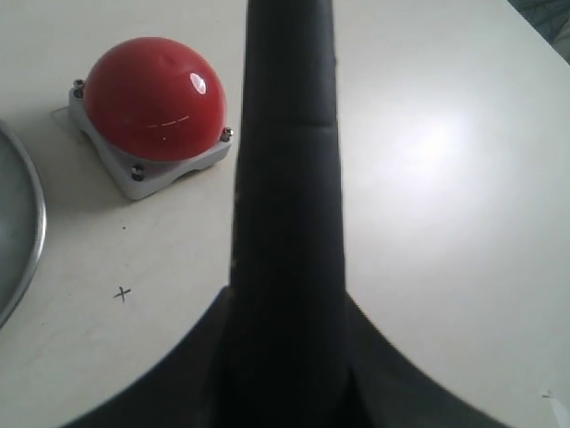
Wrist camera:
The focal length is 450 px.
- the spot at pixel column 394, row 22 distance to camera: 54 centimetres.
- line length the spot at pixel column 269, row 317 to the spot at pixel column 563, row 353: 44 centimetres.
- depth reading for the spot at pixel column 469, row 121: 52 centimetres.
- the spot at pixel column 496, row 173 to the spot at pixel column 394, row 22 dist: 21 centimetres.
